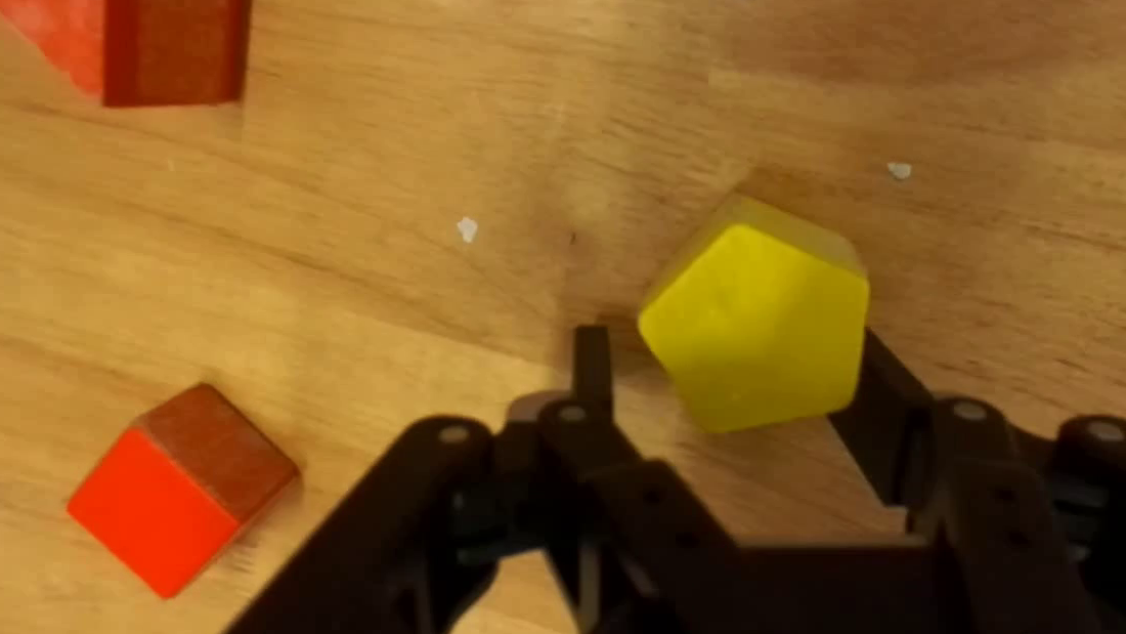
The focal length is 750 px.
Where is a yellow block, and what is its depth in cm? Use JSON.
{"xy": [754, 332], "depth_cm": 14.1}
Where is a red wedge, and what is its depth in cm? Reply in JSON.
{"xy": [132, 24], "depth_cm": 14.2}
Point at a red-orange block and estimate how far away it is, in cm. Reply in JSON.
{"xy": [184, 496], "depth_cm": 17.7}
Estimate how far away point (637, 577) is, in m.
0.084
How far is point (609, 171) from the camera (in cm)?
16.9
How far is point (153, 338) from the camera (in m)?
0.201
